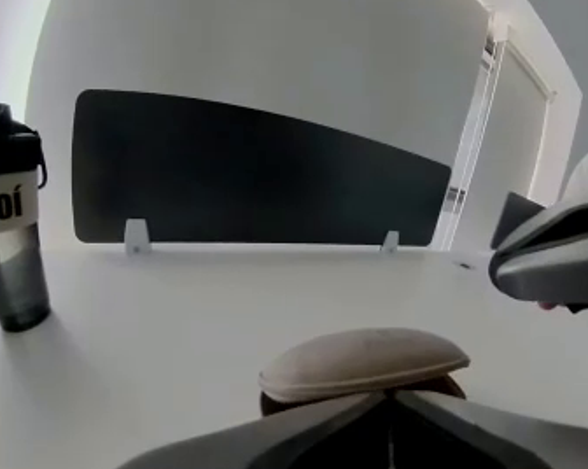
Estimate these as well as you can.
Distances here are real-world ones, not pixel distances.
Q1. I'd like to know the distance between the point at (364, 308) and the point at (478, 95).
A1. 1.143 m

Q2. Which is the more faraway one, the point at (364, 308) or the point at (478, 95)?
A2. the point at (478, 95)

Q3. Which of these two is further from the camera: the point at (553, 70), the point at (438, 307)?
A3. the point at (553, 70)

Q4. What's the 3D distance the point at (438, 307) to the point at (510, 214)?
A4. 0.756 m

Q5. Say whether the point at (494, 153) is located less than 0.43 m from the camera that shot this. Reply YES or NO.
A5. NO

